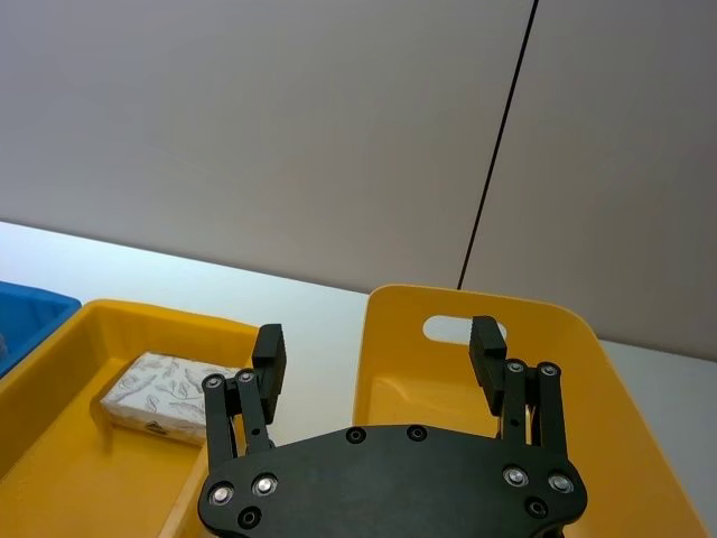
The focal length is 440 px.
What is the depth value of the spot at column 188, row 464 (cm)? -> Approximately 36 centimetres.
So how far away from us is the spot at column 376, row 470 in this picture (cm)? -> Approximately 11 centimetres.
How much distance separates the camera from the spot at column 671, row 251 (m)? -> Approximately 0.49 metres.
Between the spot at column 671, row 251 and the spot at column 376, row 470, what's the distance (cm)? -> Approximately 52 centimetres.
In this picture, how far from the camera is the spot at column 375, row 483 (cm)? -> Approximately 11 centimetres.
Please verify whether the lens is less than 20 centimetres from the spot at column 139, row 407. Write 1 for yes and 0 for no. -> 0
